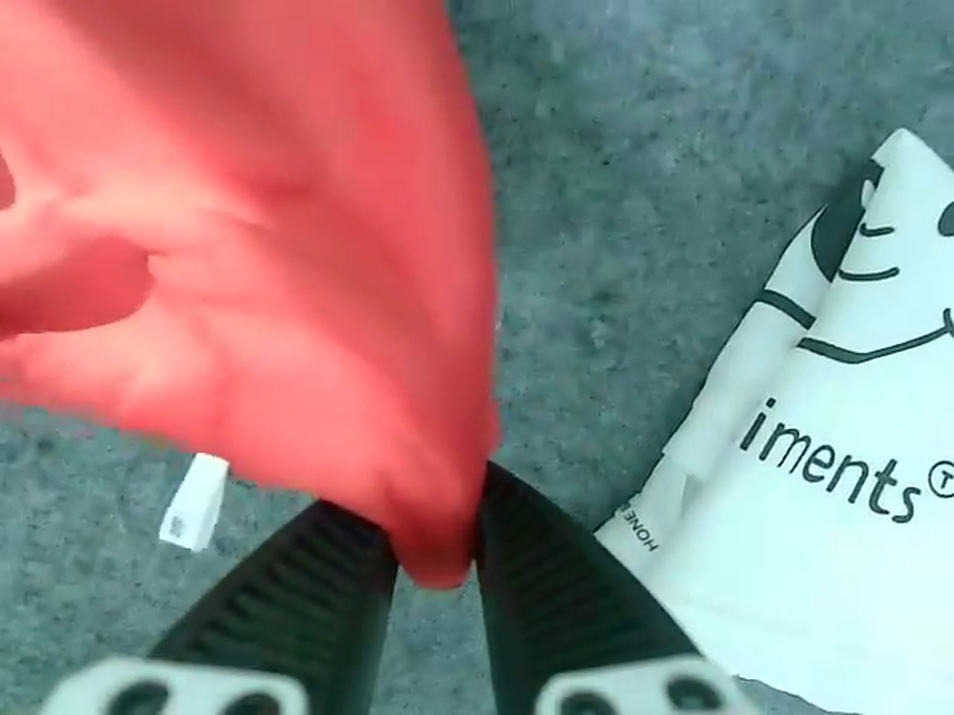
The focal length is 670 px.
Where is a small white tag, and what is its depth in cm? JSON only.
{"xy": [190, 520], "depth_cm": 21.4}
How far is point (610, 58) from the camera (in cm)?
19.1
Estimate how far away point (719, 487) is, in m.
0.204
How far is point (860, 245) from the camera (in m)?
0.199
